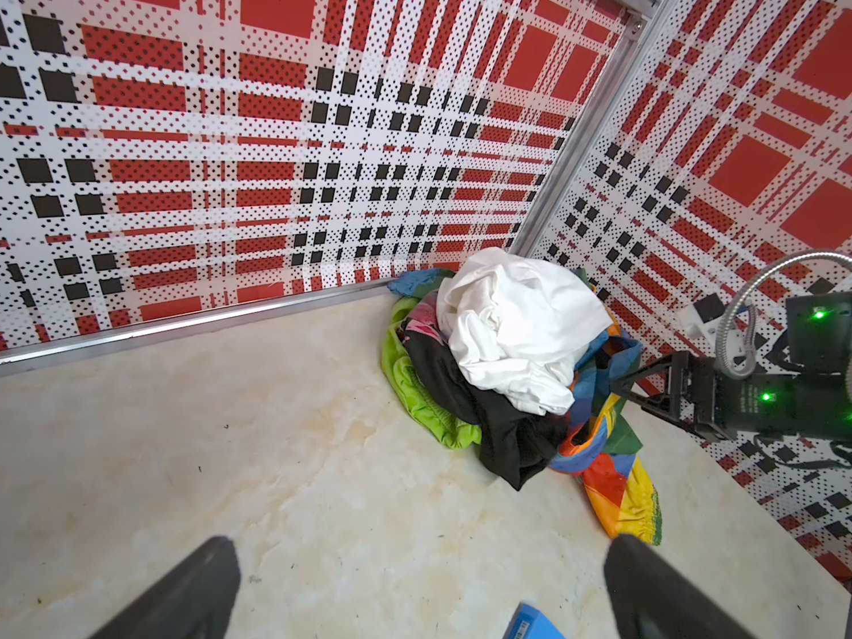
the black cloth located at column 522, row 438 left/right of gripper ... Right.
distance from camera to the black cloth ... 17.5 in.
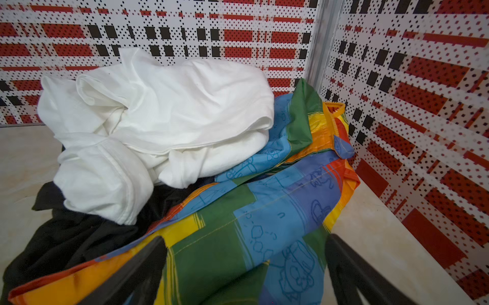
the black cloth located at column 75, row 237 left/right of gripper ... Left.
distance from camera to the black cloth ... 5.3 in.
